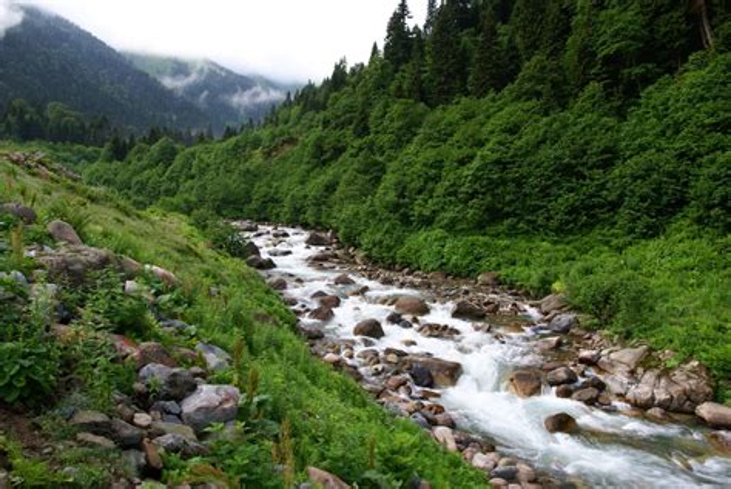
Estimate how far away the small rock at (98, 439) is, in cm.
439.8
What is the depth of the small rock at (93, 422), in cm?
457.8
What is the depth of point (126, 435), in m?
4.660
